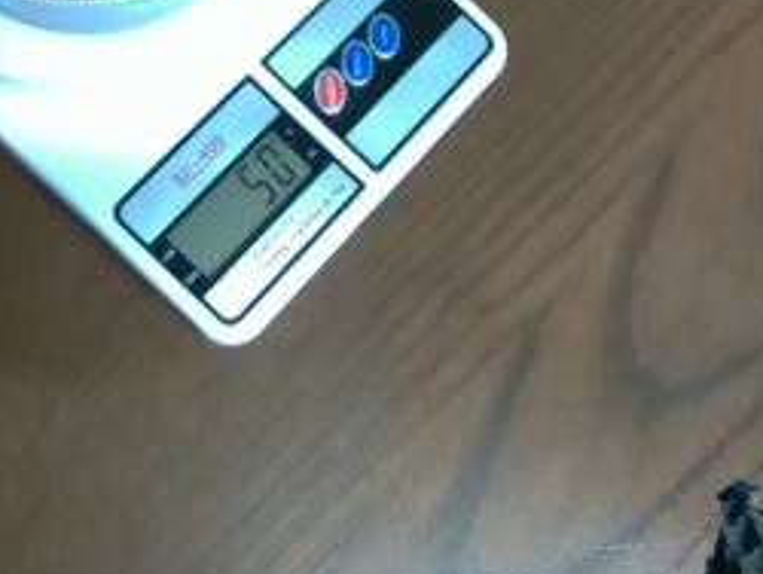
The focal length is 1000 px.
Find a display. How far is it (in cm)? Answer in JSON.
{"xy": [263, 178], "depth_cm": 33.6}
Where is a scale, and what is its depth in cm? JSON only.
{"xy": [224, 126], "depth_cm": 33.8}
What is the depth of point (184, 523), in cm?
32.1
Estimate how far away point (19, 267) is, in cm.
34.2
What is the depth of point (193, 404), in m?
0.33
